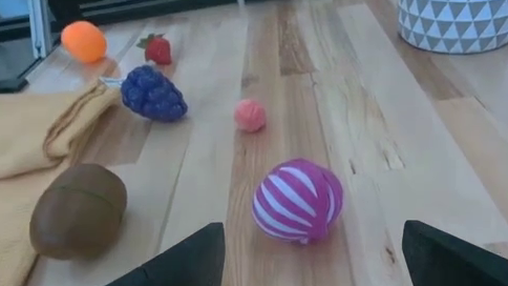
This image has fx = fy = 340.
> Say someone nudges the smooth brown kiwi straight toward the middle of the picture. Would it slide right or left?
right
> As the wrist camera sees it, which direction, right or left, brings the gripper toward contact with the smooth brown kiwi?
left
